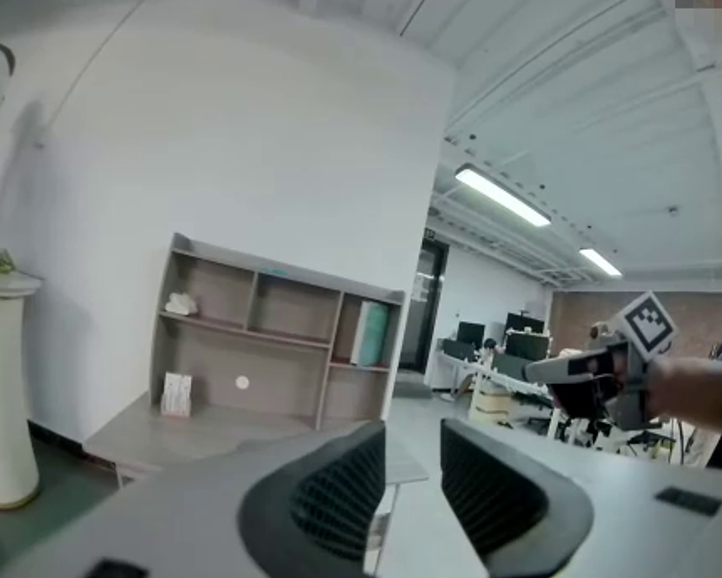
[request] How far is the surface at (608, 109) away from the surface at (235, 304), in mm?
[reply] about 2542 mm
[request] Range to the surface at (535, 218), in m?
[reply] about 2.118 m
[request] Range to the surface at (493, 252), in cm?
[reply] about 414.0 cm
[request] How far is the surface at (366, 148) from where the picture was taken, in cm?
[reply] about 111.7 cm
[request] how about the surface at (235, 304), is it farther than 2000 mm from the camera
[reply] no
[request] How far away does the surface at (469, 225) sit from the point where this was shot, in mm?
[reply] about 3726 mm
